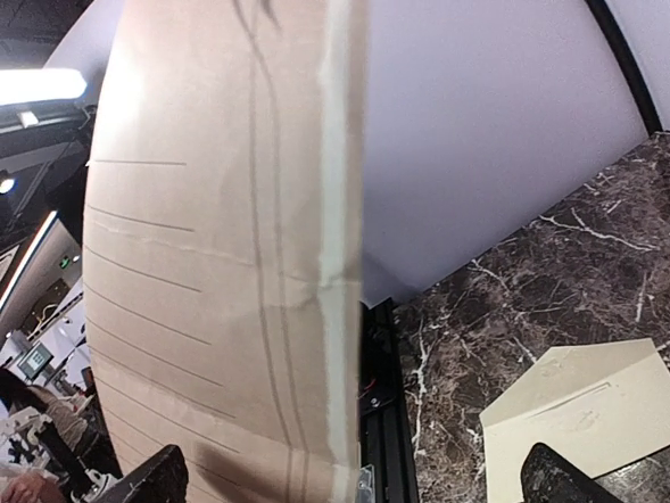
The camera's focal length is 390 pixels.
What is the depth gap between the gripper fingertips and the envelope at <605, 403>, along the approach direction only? roughly 178 mm
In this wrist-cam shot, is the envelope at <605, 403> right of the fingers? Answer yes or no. yes
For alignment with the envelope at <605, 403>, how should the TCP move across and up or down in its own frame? right: 258 mm and down: 174 mm
